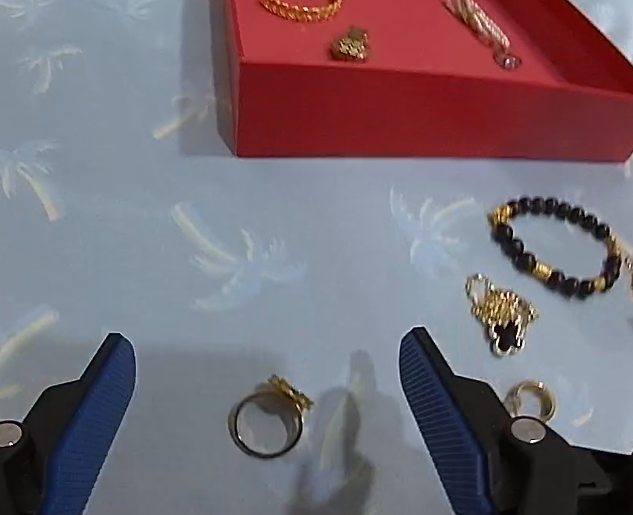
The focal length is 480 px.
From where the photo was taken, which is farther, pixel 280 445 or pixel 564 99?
pixel 564 99

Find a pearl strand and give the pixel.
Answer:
(479, 15)

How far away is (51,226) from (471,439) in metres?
0.158

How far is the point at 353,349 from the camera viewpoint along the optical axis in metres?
0.155

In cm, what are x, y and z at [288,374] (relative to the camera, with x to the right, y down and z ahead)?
(-0.8, 3.6, 14.6)

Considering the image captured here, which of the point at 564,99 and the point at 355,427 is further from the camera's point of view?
the point at 564,99

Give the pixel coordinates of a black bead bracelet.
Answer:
(556, 250)

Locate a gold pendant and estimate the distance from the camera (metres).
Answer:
(500, 316), 0.170 metres

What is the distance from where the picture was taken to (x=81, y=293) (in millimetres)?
148

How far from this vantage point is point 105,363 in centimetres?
9.5

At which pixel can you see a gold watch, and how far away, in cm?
[351, 47], 24.9 cm

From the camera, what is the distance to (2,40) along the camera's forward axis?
22.9 centimetres

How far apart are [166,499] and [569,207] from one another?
0.208 metres

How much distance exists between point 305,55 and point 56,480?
246mm

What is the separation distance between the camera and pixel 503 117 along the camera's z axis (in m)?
0.204

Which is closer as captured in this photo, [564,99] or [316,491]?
[316,491]

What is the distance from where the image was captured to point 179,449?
0.125m

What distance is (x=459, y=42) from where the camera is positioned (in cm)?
29.6

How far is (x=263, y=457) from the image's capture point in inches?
5.06

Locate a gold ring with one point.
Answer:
[268, 417]

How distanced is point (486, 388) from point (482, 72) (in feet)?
0.802

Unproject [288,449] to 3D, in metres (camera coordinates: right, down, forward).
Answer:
(-0.007, 0.056, 0.131)

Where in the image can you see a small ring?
[507, 60]
